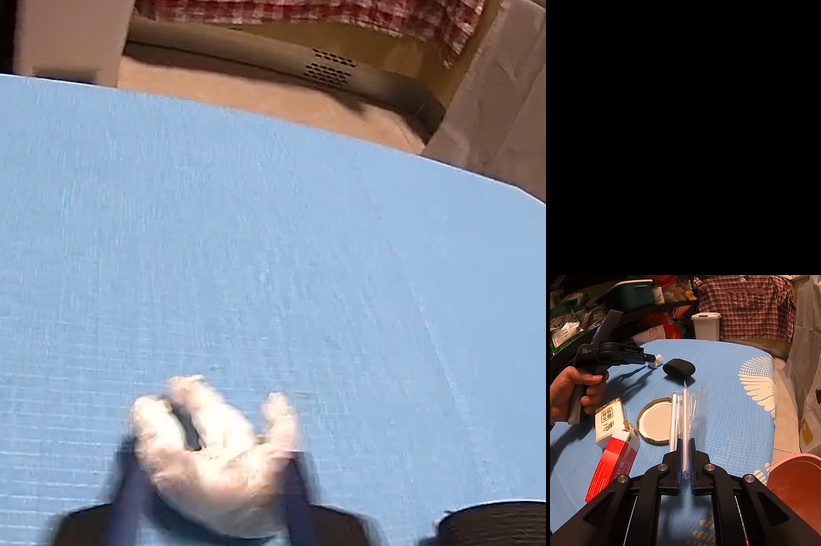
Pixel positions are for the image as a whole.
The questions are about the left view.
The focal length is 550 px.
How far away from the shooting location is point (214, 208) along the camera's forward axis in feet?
0.710

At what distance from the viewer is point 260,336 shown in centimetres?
17.9

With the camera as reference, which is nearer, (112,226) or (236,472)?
(236,472)

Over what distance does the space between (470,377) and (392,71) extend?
1031 mm

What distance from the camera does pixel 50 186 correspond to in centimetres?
19.4

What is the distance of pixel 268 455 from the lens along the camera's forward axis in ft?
0.397

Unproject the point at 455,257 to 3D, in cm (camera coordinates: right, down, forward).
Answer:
(8.8, -0.9, 25.7)

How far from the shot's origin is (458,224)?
28.2 centimetres

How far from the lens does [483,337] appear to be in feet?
0.733

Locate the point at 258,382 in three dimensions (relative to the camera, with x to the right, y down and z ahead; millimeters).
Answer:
(-4, 33, 166)

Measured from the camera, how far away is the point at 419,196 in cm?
28.6

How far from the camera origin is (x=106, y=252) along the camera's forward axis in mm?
181

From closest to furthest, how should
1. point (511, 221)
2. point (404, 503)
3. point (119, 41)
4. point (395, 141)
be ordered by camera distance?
point (404, 503)
point (511, 221)
point (119, 41)
point (395, 141)

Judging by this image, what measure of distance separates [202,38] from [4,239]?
3.113 ft

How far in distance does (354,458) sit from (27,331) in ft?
0.342

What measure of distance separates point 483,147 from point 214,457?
0.887 m

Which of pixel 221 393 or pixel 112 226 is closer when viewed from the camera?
pixel 221 393
